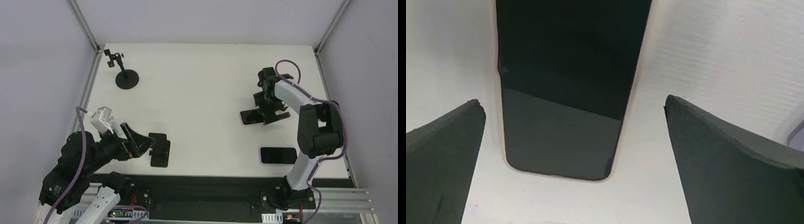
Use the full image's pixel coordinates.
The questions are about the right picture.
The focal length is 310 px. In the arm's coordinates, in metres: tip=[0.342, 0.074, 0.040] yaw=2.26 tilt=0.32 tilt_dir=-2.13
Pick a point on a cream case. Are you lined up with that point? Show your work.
Cream case: at (569, 66)
Going straight down, the gripper lands at: (579, 73)
Error right in the picture ≈ -0.005 m
Error up in the picture ≈ 0.004 m
Picture right, in the arm's axes = (cos(yaw), sin(yaw)) = (cos(2.26), sin(2.26)) = (-0.636, 0.772)
Picture up, in the arm's axes = (-sin(yaw), cos(yaw)) = (-0.772, -0.636)
Move = error right × picture right + error up × picture up = -0.005 × (-0.636, 0.772) + 0.004 × (-0.772, -0.636) = (0.000, -0.006) m
New position = tip + move = (0.342, 0.074) + (0.000, -0.006) = (0.342, 0.068) m
Distance to move = √(0.000² + (-0.006)²) = 0.006 m
Lined up (within 0.02 m)? 0.006 < 0.02, so yes
